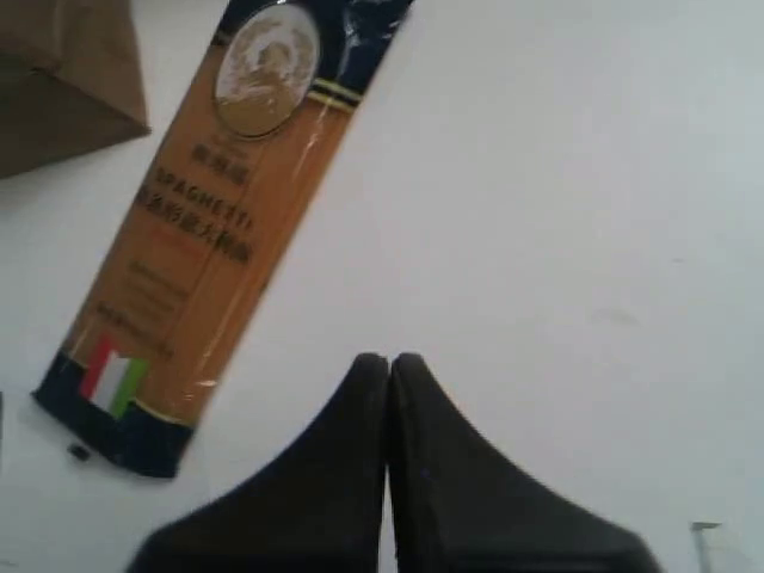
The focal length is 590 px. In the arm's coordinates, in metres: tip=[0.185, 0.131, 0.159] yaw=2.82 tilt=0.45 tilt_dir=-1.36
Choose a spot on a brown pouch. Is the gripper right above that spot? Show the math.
Brown pouch: at (69, 66)
Spot straight below the gripper: (460, 343)
Gap right in the image ~ -0.183 m
Gap up in the image ~ 0.128 m
Image right, in the arm's axes = (cos(yaw), sin(yaw)) = (cos(2.82), sin(2.82)) = (-0.949, 0.316)
Image up, in the arm's axes = (-sin(yaw), cos(yaw)) = (-0.316, -0.949)
Move = gap right * image right + gap up * image up = -0.183 * (-0.949, 0.316) + 0.128 * (-0.316, -0.949) = (0.133, -0.179) m
Goal = tip + move = (0.185, 0.131) + (0.133, -0.179) = (0.318, -0.048) m
Distance to move = sqrt(0.133**2 + (-0.179)**2) = 0.223 m
Lined up (within 0.02 m)? 0.223 >= 0.02, so no
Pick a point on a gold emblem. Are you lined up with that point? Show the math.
Gold emblem: at (269, 66)
Spot straight below the gripper: (460, 343)
Gap right in the image ~ -0.098 m
Gap up in the image ~ 0.137 m
Image right, in the arm's axes = (cos(yaw), sin(yaw)) = (cos(2.82), sin(2.82)) = (-0.949, 0.316)
Image up, in the arm's axes = (-sin(yaw), cos(yaw)) = (-0.316, -0.949)
Move = gap right * image right + gap up * image up = -0.098 * (-0.949, 0.316) + 0.137 * (-0.316, -0.949) = (0.050, -0.161) m
Goal = tip + move = (0.185, 0.131) + (0.050, -0.161) = (0.235, -0.030) m
Distance to move = sqrt(0.050**2 + (-0.161)**2) = 0.169 m
Lined up (within 0.02 m)? 0.169 >= 0.02, so no
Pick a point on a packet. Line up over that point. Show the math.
Packet: at (275, 96)
Spot straight below the gripper: (460, 343)
Gap right in the image ~ -0.094 m
Gap up in the image ~ 0.121 m
Image right, in the arm's axes = (cos(yaw), sin(yaw)) = (cos(2.82), sin(2.82)) = (-0.949, 0.316)
Image up, in the arm's axes = (-sin(yaw), cos(yaw)) = (-0.316, -0.949)
Move = gap right * image right + gap up * image up = -0.094 * (-0.949, 0.316) + 0.121 * (-0.316, -0.949) = (0.051, -0.145) m
Goal = tip + move = (0.185, 0.131) + (0.051, -0.145) = (0.236, -0.014) m
Distance to move = sqrt(0.051**2 + (-0.145)**2) = 0.154 m
Lined up before the move (within 0.02 m)? 0.154 >= 0.02, so no
